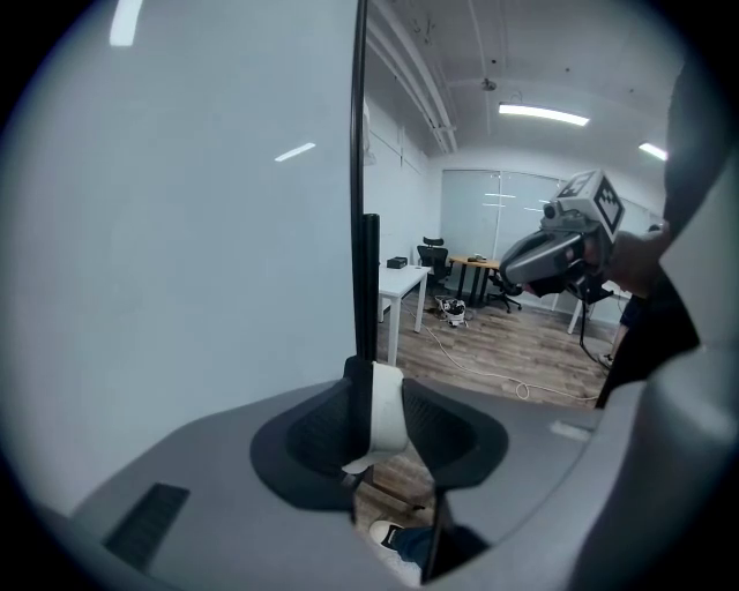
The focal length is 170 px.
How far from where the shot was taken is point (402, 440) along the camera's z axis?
91 millimetres

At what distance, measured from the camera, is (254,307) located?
0.11m

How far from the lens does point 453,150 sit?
2564 mm

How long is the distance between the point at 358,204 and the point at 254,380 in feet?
0.63

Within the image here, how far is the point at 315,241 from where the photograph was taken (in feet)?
0.47

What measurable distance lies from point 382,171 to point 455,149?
207.7cm

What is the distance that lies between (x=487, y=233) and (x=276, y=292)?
3639mm

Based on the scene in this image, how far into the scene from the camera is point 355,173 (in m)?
0.16

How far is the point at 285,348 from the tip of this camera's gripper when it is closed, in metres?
0.09

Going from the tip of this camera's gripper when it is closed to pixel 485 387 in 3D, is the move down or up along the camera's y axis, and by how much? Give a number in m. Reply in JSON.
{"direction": "down", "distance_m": 0.731}

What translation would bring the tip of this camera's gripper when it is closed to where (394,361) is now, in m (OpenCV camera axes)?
(0.181, 0.496, 1.277)

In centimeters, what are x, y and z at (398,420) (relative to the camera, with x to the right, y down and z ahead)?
(1.7, 7.7, 9.3)

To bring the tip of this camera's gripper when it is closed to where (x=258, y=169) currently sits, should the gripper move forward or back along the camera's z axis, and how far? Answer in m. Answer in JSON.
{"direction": "back", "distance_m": 0.025}

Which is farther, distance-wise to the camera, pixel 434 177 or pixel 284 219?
pixel 434 177

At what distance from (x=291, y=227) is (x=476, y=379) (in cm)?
175.5

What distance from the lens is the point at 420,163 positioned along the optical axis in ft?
8.25

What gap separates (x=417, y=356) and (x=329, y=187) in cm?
174.1

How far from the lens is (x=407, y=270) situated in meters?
1.70

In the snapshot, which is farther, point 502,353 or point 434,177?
point 434,177

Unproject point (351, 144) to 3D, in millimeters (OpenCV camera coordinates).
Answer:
(-20, -155, 145)

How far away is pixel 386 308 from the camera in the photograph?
2.29 metres

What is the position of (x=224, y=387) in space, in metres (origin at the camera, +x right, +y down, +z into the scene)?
(-0.102, 0.064, 0.092)

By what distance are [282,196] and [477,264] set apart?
9.215 feet

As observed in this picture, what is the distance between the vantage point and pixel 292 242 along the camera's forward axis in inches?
4.88

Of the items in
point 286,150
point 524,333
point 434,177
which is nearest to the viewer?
point 286,150

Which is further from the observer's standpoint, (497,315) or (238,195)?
(497,315)

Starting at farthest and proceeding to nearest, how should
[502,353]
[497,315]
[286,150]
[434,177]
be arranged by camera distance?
[434,177] → [497,315] → [502,353] → [286,150]
